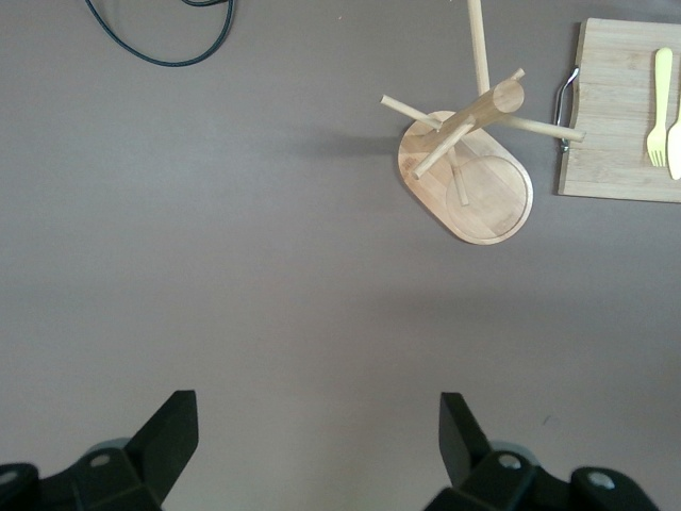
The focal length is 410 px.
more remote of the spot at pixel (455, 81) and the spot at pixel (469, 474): The spot at pixel (455, 81).
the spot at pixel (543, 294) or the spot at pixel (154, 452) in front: The spot at pixel (154, 452).
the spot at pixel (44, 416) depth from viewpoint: 64.9 centimetres.
